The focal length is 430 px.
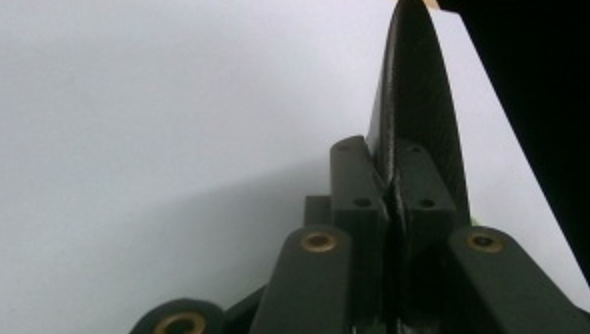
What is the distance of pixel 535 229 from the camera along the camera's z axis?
49.0cm

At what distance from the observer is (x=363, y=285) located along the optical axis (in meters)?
0.081

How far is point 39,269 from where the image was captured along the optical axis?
0.593 feet

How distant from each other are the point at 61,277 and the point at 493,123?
1.614ft

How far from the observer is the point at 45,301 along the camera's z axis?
17.8 cm

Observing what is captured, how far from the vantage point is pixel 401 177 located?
9.2 cm

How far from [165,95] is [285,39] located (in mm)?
119

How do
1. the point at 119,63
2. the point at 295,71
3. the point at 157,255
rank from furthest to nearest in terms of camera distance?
the point at 295,71, the point at 119,63, the point at 157,255

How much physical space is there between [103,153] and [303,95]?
5.88 inches

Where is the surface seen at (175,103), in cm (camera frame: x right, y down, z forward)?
(-6.6, -3.6, 24.6)

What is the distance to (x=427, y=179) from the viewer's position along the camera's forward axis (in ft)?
0.291

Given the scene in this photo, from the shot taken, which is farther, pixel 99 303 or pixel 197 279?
pixel 197 279

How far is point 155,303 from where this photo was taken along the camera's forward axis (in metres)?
0.203

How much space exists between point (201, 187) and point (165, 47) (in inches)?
3.38

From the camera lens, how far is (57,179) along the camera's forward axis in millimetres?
195

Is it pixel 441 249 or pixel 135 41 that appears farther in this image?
pixel 135 41

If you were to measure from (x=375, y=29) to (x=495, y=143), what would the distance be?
21.5 centimetres

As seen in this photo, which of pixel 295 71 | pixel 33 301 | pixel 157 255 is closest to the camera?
pixel 33 301

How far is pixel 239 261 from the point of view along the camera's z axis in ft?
0.777

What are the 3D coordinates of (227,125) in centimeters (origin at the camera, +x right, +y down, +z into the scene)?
(-4.0, -2.6, 26.3)

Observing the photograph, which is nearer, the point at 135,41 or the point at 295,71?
the point at 135,41

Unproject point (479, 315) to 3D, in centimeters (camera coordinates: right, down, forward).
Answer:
(2.6, 2.1, 6.0)

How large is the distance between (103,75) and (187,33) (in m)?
0.064
